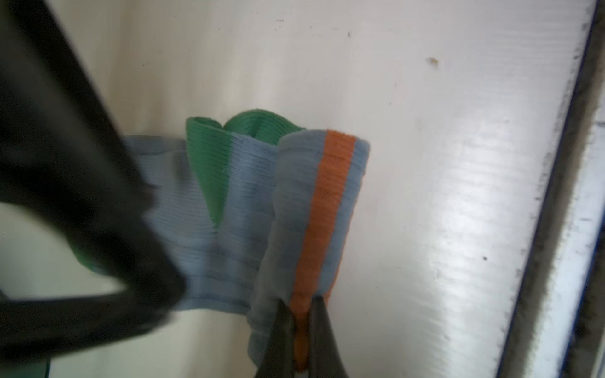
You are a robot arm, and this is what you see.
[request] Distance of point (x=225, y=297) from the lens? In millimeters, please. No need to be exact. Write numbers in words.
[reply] One hundred nineteen millimetres
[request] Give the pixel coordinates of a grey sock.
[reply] (x=242, y=203)
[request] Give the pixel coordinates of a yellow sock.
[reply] Not in view
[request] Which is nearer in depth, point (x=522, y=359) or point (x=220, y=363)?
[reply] Point (x=522, y=359)
